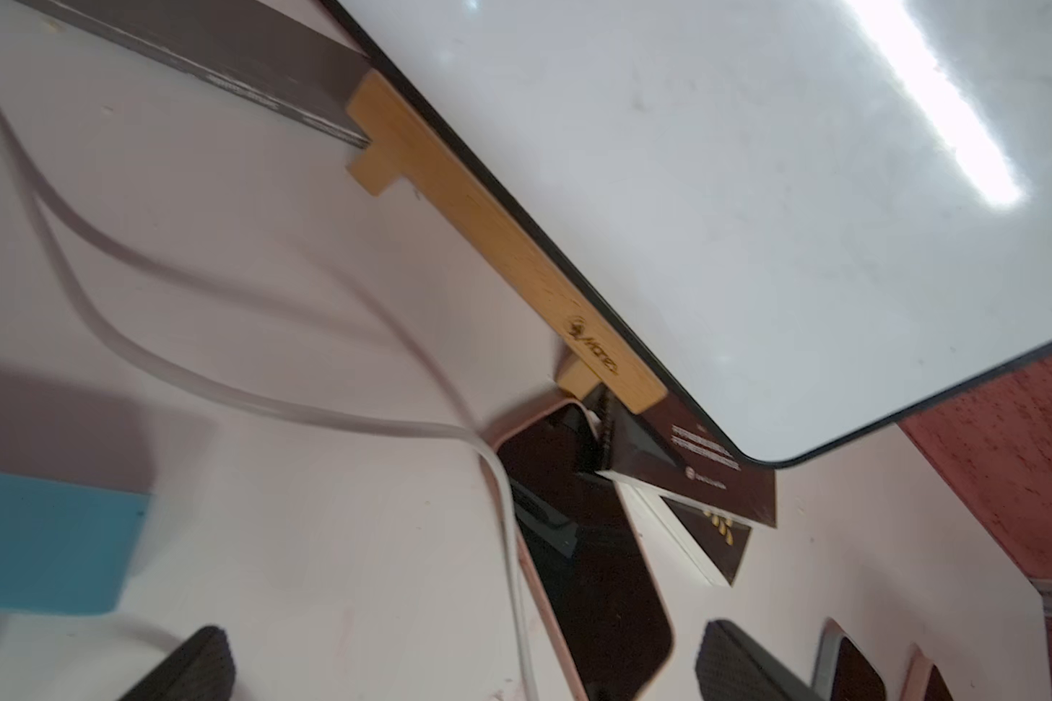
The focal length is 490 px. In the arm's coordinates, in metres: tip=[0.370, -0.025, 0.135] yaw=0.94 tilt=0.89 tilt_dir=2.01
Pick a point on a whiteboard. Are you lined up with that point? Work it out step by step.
Whiteboard: pixel (829, 146)
Where the gripper would land if lowered vertically: (310, 581)
Gap right in the picture ≈ 0.150 m
Gap up in the picture ≈ 0.151 m
Picture right, in the arm's axes = (cos(yaw), sin(yaw)) = (cos(0.94), sin(0.94)) = (0.590, 0.808)
Picture up, in the arm's axes = (-sin(yaw), cos(yaw)) = (-0.808, 0.590)
Move = gap right × picture right + gap up × picture up = 0.150 × (0.590, 0.808) + 0.151 × (-0.808, 0.590) = (-0.034, 0.210) m
Target = tip + move = (0.370, -0.025) + (-0.034, 0.210) = (0.336, 0.185) m
Distance to move = √((-0.034)² + 0.210²) = 0.213 m
Lined up (within 0.02 m)? 0.213 ≥ 0.02, so no
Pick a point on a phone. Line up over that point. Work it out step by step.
Phone: pixel (593, 588)
Where the gripper would land if lowered vertically: (310, 581)
Gap right in the picture ≈ 0.144 m
Gap up in the picture ≈ -0.011 m
Picture right, in the arm's axes = (cos(yaw), sin(yaw)) = (cos(0.94), sin(0.94)) = (0.590, 0.808)
Picture up, in the arm's axes = (-sin(yaw), cos(yaw)) = (-0.808, 0.590)
Move = gap right × picture right + gap up × picture up = 0.144 × (0.590, 0.808) + (-0.011) × (-0.808, 0.590) = (0.094, 0.110) m
Target = tip + move = (0.370, -0.025) + (0.094, 0.110) = (0.464, 0.085) m
Distance to move = √(0.094² + 0.110²) = 0.145 m
Already lined up (within 0.02 m)? 0.145 ≥ 0.02, so no
